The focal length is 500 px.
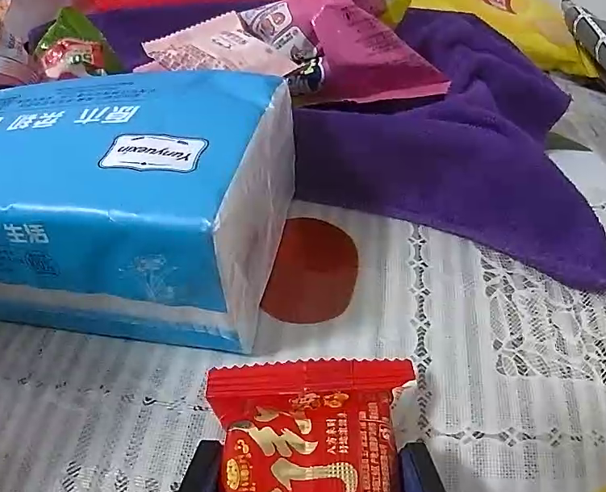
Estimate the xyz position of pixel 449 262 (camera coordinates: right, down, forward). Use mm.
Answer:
(53, 5, 176)

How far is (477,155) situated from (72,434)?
0.164 meters

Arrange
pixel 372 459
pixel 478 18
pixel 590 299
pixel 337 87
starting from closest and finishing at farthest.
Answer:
1. pixel 372 459
2. pixel 590 299
3. pixel 337 87
4. pixel 478 18

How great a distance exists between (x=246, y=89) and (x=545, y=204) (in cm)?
11.3

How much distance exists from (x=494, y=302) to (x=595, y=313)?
41 mm

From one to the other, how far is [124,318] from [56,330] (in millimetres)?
36

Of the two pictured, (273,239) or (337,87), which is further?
(337,87)

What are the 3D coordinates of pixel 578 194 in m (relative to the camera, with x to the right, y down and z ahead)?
(0.106, -0.024, 0.172)

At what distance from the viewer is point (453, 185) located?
7.10 inches

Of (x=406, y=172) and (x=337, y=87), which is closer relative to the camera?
(x=406, y=172)

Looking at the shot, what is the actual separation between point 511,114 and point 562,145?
0.168 ft

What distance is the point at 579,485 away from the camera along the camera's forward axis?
109 mm

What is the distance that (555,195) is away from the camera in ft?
0.556

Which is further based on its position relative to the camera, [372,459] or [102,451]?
[102,451]

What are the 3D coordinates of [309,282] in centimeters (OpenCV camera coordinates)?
(0.2, 1.3, 17.0)

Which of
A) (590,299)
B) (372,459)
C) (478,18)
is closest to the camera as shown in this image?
(372,459)

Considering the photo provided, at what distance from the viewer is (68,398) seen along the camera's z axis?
135mm

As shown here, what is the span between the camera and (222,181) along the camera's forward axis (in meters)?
0.118

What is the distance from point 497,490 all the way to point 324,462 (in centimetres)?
5.1

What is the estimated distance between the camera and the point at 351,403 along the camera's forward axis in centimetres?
11.1

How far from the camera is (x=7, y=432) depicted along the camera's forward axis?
0.124m

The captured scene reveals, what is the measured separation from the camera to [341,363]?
0.126 metres

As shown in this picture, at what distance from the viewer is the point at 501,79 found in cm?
21.7
